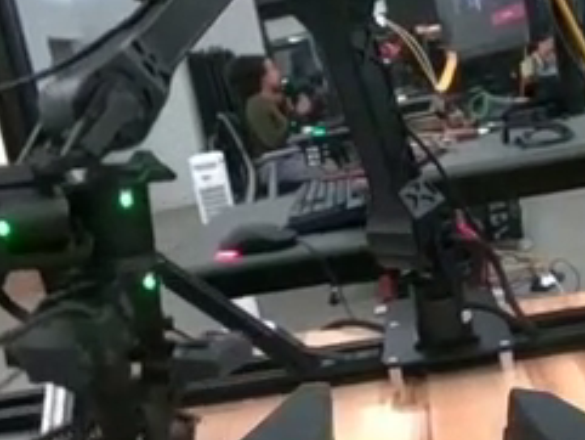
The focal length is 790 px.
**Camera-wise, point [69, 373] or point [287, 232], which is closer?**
Closer: point [69, 373]

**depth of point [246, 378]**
It's about 80.5 cm away.

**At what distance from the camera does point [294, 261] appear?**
110.7 cm or so.

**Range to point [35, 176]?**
It's about 51.7 cm away.

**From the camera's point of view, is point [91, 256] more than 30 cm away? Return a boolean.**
True

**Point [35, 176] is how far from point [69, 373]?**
Approximately 12.8 cm.

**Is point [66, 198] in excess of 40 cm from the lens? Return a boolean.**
True

